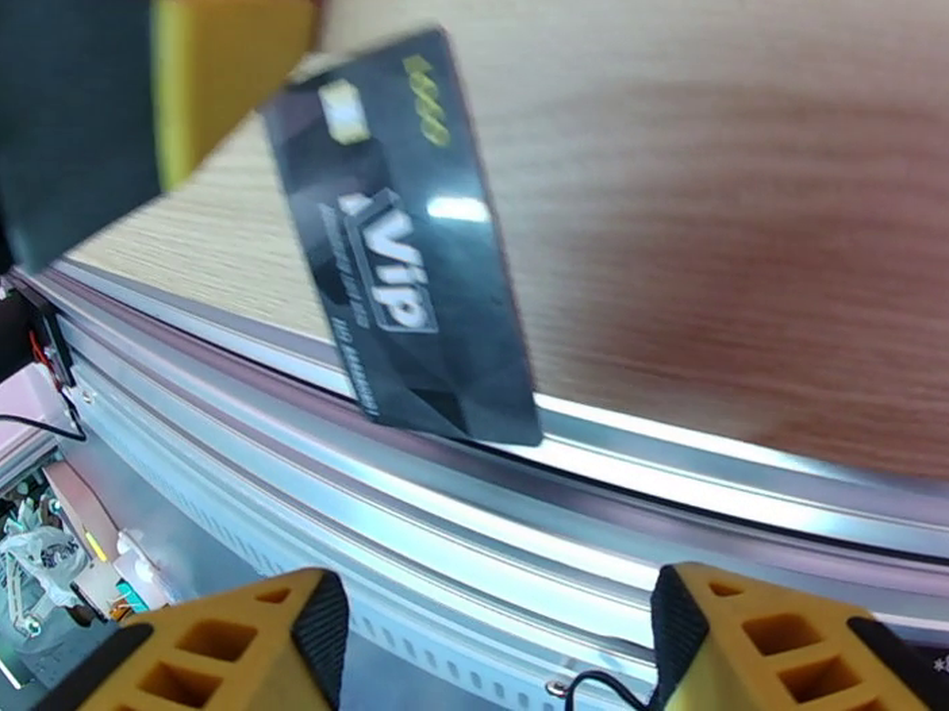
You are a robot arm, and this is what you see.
Question: Measure the sideways offset of the card near x=399, y=295 from the jaws.
Answer: Maybe 2.2 centimeters to the left.

Question: Please tell me if, in the camera image, the end effector must shift up or down to be aimed at the card near x=399, y=295.
Answer: In the picture, up.

